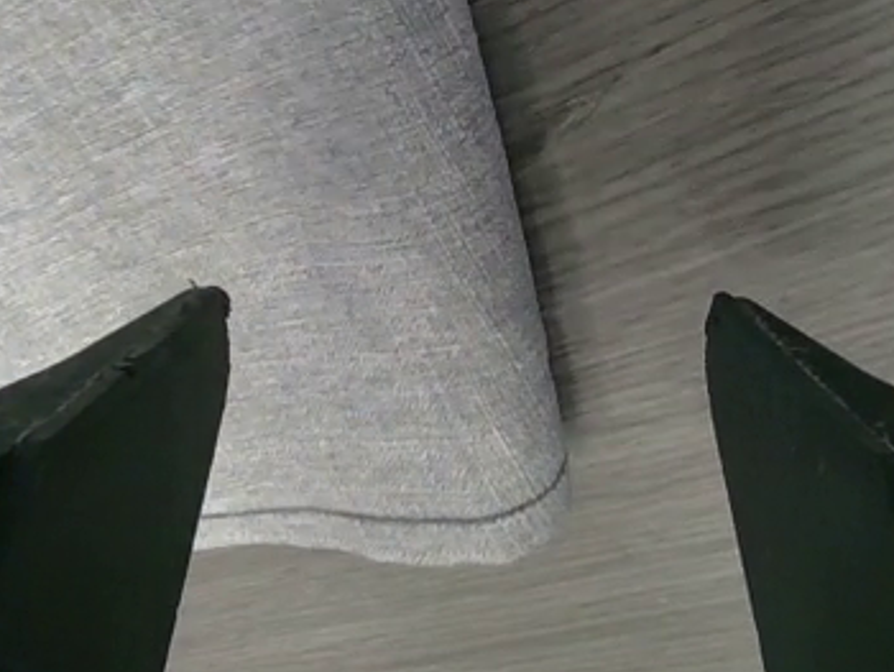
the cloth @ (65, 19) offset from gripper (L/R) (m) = left 0.07
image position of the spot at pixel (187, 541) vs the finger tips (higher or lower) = lower
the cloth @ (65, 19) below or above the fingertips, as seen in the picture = above
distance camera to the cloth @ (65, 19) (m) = 0.17
